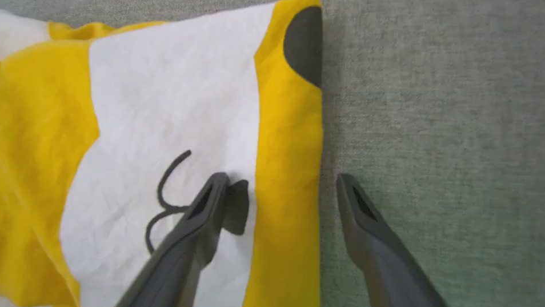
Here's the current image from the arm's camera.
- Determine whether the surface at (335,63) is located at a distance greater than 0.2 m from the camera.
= No
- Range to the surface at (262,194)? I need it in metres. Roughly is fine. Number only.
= 0.10
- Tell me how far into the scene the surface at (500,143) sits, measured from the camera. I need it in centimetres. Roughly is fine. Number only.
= 9
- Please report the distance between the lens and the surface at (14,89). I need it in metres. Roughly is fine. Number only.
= 0.13
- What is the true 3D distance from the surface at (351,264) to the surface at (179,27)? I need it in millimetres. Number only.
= 111
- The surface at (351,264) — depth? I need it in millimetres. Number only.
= 100
